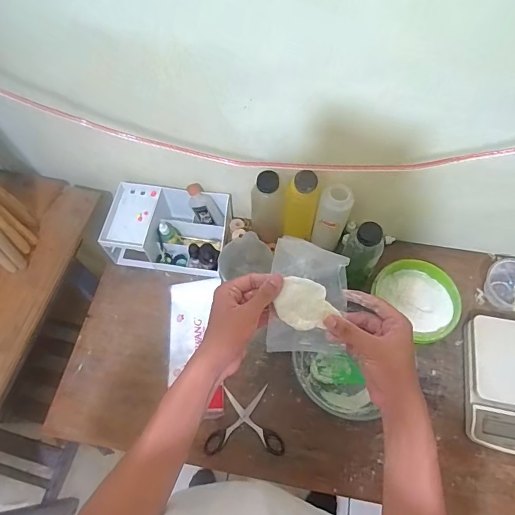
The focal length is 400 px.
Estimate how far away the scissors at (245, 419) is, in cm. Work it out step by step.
Edges: (203, 447), (285, 447)
Real size across the view ≈ 14.4 cm
Apparent size = 285 − 203 = 82 px
Distance = focal length × real size ÷ apparent size = 400 × 14.4 ÷ 82 = 70.2 cm
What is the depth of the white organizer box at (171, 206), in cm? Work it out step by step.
Edges: (103, 222), (225, 239)
Real size across the view ≈ 25.5 cm
Apparent size = √((225 − 103)² + (239 − 222)²) = 123 px
Distance = focal length × real size ÷ apparent size = 400 × 25.5 ÷ 123 = 82.9 cm
